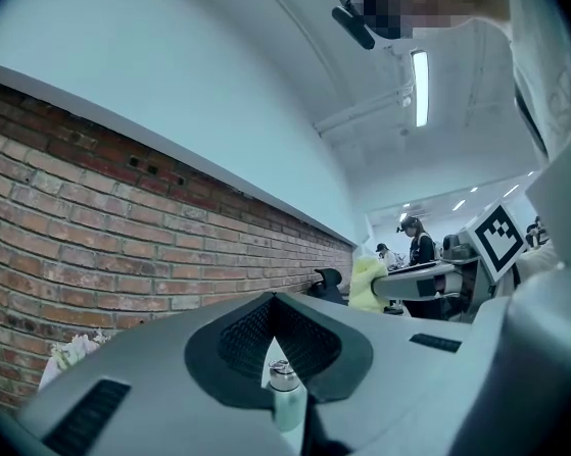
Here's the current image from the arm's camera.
Query: Which is closer to the camera if you compare point (271, 94) and point (172, 173)?
Result: Point (172, 173)
Query: Is it point (371, 189) or point (187, 113) that's farther from the camera?
Result: Point (371, 189)
Query: What's the 3D distance point (145, 273) to point (271, 94) (cm)?
Result: About 147.1 cm
